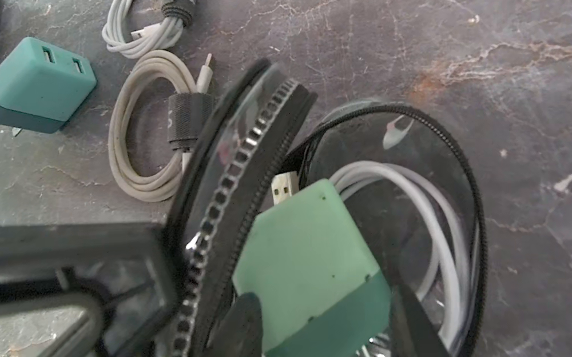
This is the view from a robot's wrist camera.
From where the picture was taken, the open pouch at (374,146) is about 15.3 centimetres away.
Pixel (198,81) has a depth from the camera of 19.2 centimetres.
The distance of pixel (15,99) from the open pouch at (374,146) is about 20.4 centimetres.
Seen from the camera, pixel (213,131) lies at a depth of 8.6 centimetres.
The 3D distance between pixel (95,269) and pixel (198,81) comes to 12.9 centimetres.
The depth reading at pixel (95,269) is 7.9 centimetres.
